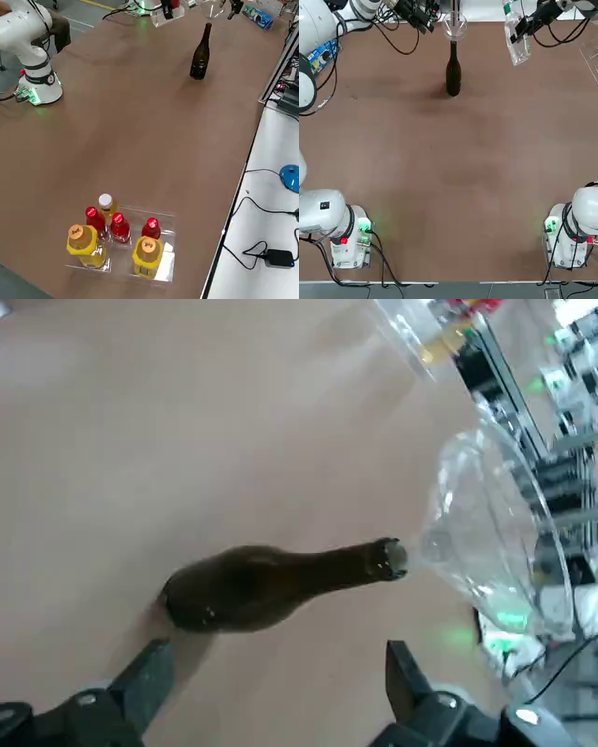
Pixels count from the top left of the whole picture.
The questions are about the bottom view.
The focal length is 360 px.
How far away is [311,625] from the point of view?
1.816ft

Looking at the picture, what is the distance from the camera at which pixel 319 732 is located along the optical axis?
51.5 centimetres

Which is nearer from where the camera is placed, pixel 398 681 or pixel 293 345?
pixel 398 681

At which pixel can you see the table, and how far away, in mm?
[233,420], 549 mm

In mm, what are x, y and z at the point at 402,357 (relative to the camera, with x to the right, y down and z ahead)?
(279, -466, 981)

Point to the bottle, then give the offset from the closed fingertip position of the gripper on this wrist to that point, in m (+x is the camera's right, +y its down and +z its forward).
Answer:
(253, 587), offset (-0.033, 0.001, 0.163)

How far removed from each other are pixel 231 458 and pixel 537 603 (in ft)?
1.406

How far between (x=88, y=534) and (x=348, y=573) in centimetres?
29.3

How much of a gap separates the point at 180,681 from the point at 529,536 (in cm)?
37.6

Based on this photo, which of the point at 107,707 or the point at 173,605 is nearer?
the point at 107,707

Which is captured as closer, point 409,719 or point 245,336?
point 409,719

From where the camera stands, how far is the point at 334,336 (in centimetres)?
78.5

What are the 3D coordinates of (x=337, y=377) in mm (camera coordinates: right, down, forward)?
(78, -317, 756)

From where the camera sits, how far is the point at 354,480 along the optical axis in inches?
27.85

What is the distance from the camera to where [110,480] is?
41.3 cm

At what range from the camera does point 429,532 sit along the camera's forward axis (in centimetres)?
22.6

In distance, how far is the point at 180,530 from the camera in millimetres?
455

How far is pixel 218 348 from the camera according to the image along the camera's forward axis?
0.566 metres

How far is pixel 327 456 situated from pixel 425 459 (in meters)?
0.368
